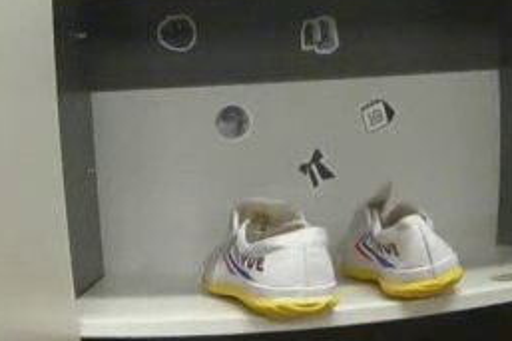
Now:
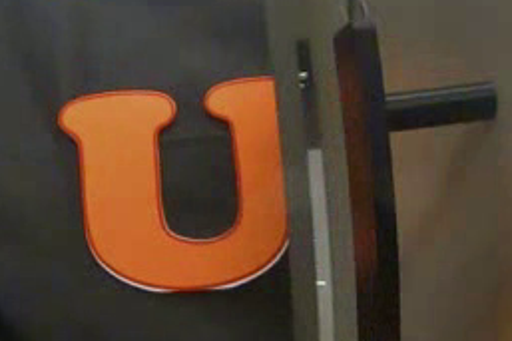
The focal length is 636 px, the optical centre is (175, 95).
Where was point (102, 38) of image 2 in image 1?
out of view
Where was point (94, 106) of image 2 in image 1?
out of view
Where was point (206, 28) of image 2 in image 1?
out of view
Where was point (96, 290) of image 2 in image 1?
out of view
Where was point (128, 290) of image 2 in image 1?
out of view
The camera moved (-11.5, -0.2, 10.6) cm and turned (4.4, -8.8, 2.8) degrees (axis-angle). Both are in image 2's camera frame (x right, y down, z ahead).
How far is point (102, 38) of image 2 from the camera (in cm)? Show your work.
Same point in image 1: out of view, so can't triangulate
Depth by eye ≈ 90.3 cm
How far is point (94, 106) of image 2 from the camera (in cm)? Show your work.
Same point in image 1: out of view, so can't triangulate
Depth by eye ≈ 89.2 cm
